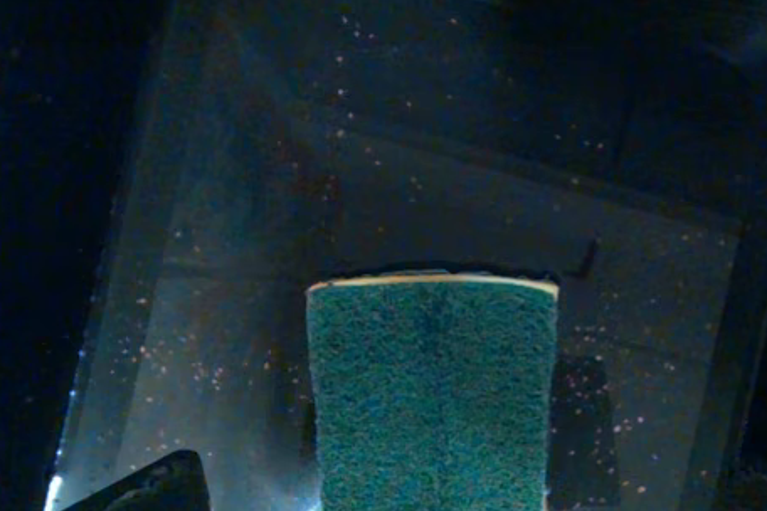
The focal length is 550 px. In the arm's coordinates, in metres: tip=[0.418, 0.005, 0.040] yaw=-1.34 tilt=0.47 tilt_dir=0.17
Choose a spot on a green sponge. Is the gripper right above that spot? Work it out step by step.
Green sponge: at (431, 342)
Spot straight below the gripper: (454, 449)
Offset right in the picture ≈ -0.005 m
Offset up in the picture ≈ 0.023 m
Picture right, in the arm's axes = (cos(yaw), sin(yaw)) = (cos(-1.34), sin(-1.34)) = (0.229, -0.973)
Picture up, in the arm's axes = (-sin(yaw), cos(yaw)) = (0.973, 0.229)
Move = offset right · picture right + offset up · picture up = -0.005 · (0.229, -0.973) + 0.023 · (0.973, 0.229) = (0.021, 0.010) m
New position = tip + move = (0.418, 0.005) + (0.021, 0.010) = (0.439, 0.015) m
Length of the move = √(0.021² + 0.010²) = 0.023 m
Lined up (within 0.02 m)? 0.023 ≥ 0.02, so no
